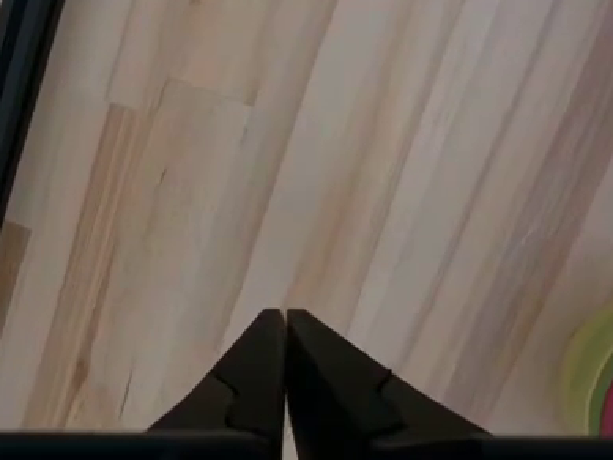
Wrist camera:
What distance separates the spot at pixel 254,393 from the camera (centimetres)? 6.7
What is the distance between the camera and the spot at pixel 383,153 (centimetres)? 25.2
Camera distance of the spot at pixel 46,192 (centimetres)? 25.6
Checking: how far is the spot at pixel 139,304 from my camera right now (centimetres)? 25.9
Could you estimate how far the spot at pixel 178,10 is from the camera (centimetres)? 25.2
